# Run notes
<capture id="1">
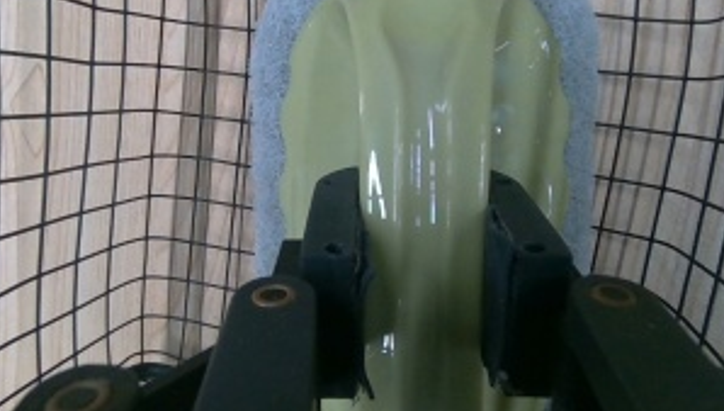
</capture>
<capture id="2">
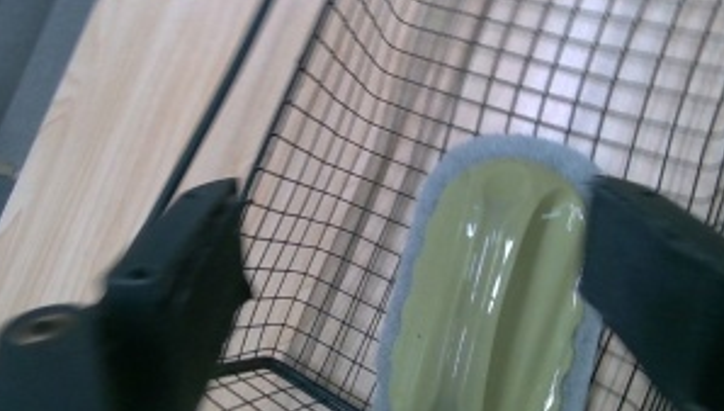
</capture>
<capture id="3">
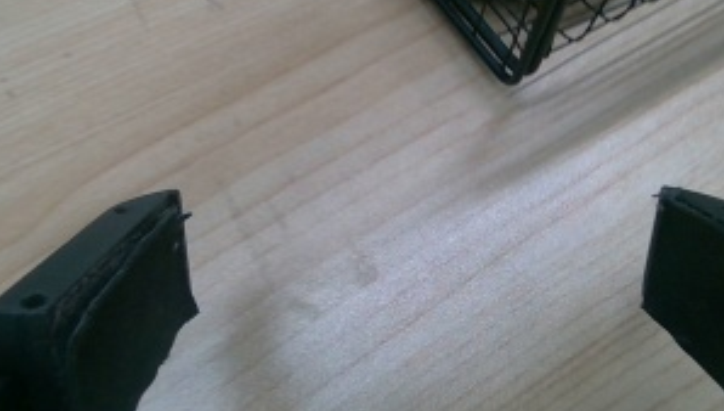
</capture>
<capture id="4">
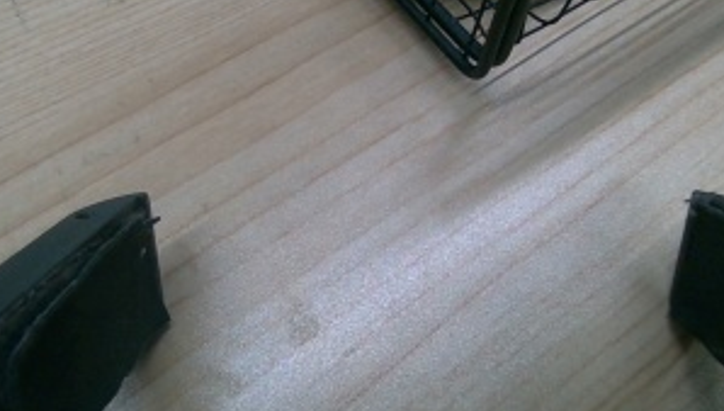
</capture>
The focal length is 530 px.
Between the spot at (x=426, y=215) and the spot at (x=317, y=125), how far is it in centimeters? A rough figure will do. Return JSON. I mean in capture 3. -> {"value_cm": 4}
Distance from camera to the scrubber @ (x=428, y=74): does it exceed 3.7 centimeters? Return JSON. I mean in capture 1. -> {"value": true}
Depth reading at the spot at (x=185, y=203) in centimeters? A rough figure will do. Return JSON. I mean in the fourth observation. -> {"value_cm": 11}
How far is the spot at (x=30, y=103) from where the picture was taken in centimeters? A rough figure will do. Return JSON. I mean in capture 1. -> {"value_cm": 17}
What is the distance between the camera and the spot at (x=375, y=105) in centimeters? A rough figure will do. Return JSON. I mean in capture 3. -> {"value_cm": 14}
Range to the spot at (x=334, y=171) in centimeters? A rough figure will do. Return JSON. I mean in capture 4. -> {"value_cm": 11}
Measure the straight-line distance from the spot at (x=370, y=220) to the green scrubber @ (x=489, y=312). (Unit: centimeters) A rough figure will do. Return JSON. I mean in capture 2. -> {"value_cm": 9}
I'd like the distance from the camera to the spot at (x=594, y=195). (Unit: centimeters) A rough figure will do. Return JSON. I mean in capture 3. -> {"value_cm": 13}
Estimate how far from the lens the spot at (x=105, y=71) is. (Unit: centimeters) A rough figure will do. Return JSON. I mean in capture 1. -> {"value_cm": 16}
